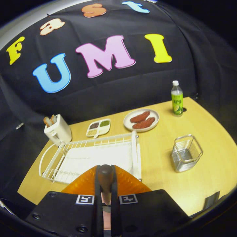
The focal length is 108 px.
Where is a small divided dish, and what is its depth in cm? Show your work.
Location: (98, 127)
Endpoints: (86, 132), (110, 125)
Apparent span = √((110 − 86)² + (132 − 125)²) = 25 px
True span ≈ 16.2 cm
Distance from the camera = focal length × true span / apparent span = 108 × 16.2 / 25 = 70.0 cm
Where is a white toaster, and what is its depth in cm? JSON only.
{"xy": [57, 130], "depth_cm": 59.3}
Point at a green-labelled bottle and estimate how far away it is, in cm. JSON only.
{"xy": [177, 98], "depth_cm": 43.5}
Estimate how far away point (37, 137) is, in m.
0.95
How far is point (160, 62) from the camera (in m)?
0.60
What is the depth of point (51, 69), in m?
0.64
